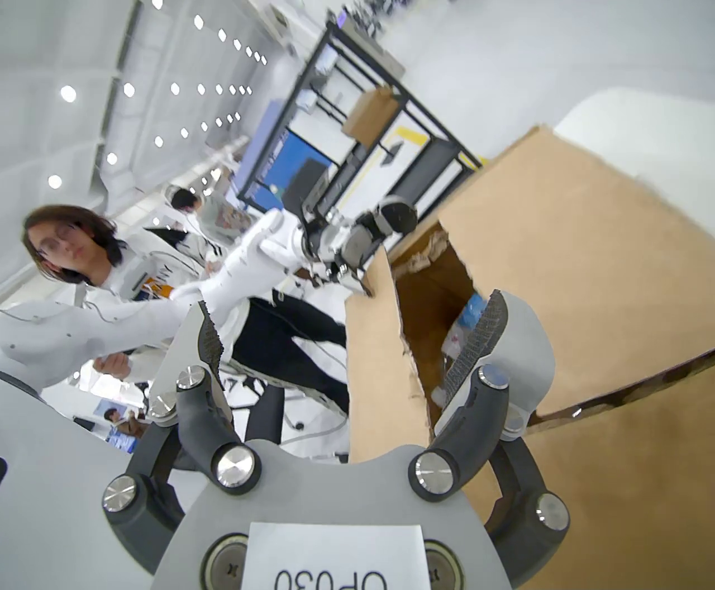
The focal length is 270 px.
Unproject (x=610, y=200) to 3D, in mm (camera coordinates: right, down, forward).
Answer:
(171, -53, 157)

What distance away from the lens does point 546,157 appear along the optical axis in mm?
215

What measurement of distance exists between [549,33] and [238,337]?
2324 millimetres

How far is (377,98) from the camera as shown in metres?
1.07

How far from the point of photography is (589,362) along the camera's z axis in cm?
13.2

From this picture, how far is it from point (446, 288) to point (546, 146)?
0.670 feet

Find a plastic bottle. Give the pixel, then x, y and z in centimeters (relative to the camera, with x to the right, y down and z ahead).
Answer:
(465, 323), at (15.7, 5.1, 34.2)

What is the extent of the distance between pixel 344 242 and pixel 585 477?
1.012ft

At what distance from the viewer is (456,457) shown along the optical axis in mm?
59

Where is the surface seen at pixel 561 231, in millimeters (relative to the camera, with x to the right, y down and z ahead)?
(153, -37, 178)

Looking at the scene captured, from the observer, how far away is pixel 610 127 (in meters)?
0.33

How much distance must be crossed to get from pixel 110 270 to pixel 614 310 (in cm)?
125.5

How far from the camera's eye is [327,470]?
0.06 metres

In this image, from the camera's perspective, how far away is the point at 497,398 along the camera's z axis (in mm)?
68

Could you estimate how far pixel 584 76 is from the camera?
3.542 ft

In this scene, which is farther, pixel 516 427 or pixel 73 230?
pixel 73 230

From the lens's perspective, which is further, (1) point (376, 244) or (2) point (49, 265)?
(2) point (49, 265)

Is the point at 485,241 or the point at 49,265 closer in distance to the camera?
the point at 485,241
